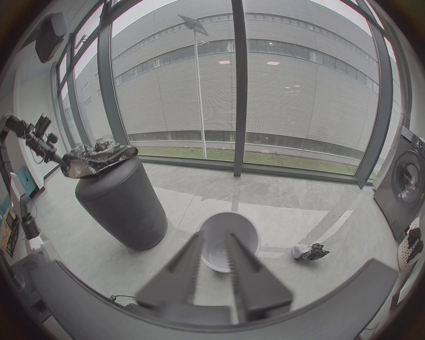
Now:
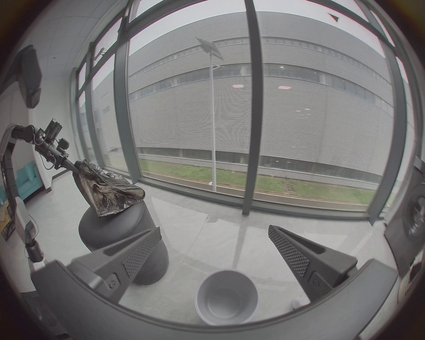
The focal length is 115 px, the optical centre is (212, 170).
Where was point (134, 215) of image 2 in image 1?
[129, 167]
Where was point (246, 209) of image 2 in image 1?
[237, 171]
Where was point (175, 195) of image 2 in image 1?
[168, 167]
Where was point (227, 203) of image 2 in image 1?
[219, 168]
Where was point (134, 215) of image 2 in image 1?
[129, 166]
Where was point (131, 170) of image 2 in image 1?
hidden
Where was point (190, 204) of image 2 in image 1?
[183, 172]
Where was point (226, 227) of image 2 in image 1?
[220, 188]
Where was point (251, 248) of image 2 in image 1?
[245, 204]
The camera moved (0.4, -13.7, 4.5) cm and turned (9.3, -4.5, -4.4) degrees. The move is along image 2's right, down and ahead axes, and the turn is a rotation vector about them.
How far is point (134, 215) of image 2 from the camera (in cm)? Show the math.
In image 1: (129, 166)
Lens distortion: too large to triangulate
Estimated depth ≈ 36.1 cm
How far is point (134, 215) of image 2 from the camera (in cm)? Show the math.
In image 1: (129, 166)
Lens distortion: too large to triangulate
Estimated depth ≈ 36.3 cm
